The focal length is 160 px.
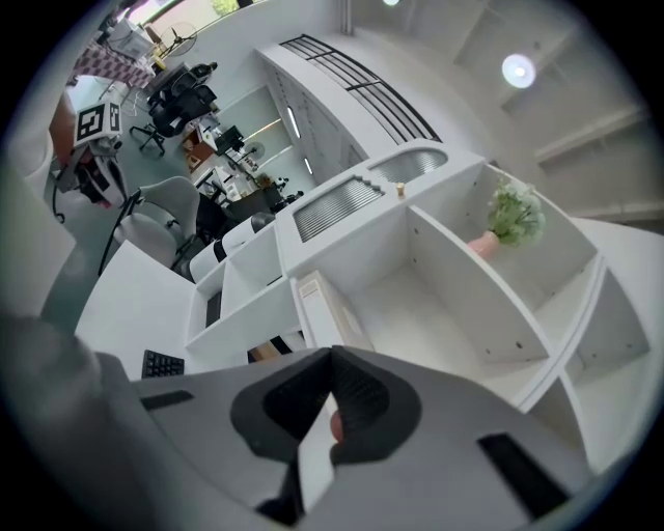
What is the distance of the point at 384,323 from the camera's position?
44.0 centimetres

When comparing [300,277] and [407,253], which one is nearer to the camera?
[300,277]

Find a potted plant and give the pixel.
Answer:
[514, 214]

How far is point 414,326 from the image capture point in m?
0.400

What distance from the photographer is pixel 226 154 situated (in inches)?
153.59

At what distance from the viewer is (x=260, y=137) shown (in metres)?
4.660

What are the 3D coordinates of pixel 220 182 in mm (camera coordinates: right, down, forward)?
(-1662, -1262, 1875)

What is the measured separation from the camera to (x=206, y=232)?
59.39 inches

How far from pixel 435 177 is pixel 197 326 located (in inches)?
36.96

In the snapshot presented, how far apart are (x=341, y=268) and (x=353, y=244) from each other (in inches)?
2.94

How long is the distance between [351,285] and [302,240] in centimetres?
20.0

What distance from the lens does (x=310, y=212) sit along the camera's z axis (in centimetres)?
45.6

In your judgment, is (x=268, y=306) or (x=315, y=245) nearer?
(x=315, y=245)

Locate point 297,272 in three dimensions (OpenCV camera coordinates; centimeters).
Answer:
(-8.0, 1.3, 35.2)

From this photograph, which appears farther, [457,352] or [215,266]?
[215,266]

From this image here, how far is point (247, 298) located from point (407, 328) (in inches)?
21.63

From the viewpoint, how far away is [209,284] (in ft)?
1.943

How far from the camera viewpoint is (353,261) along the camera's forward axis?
0.398 meters
